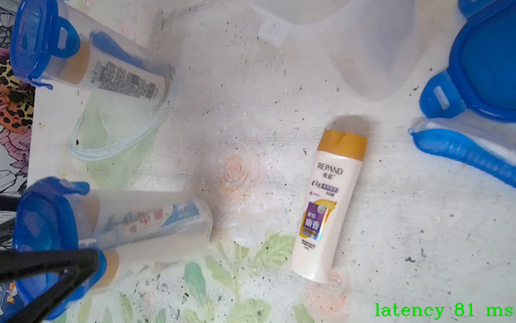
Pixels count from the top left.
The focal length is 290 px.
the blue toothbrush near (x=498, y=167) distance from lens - 19.4 cm.
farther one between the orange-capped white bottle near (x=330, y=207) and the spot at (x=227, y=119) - The spot at (x=227, y=119).
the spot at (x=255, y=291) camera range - 29.9 cm.
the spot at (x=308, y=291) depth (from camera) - 26.9 cm.
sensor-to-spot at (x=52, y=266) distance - 17.4 cm.
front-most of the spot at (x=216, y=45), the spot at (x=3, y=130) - The spot at (x=216, y=45).
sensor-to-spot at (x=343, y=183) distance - 23.7 cm.
